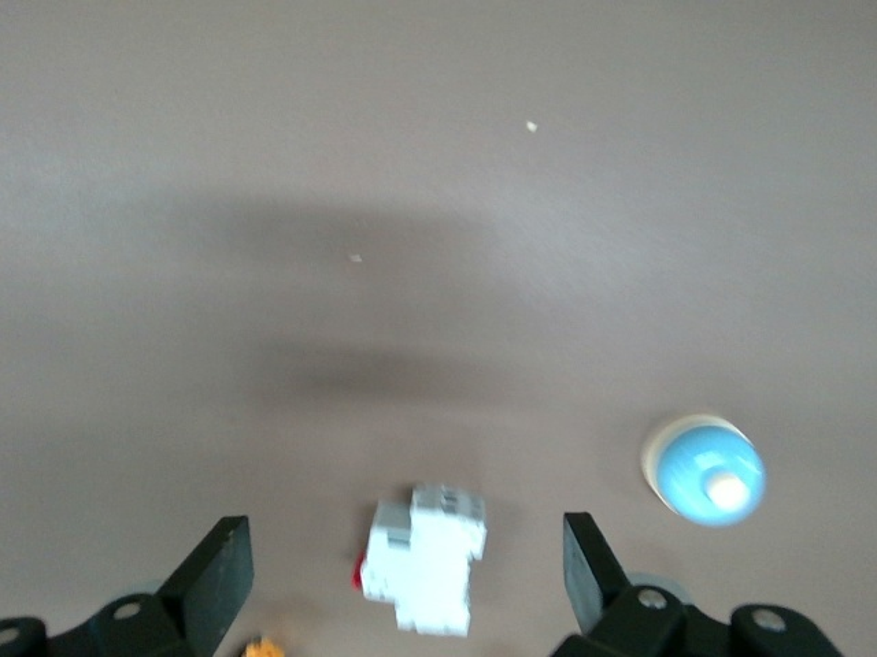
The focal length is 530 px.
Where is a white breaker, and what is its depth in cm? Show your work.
Position in the image: (425, 544)
Edge pixels: (408, 630), (436, 487)
Span in pixels = sqrt((436 - 408)^2 + (630 - 487)^2) = 146 px
True span: about 8.7 cm
Depth = focal length * true span / span in pixels = 530 * 8.7 / 146 = 31.6 cm
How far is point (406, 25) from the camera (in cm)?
29.7
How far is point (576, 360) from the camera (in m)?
0.33
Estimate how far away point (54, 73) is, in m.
0.31
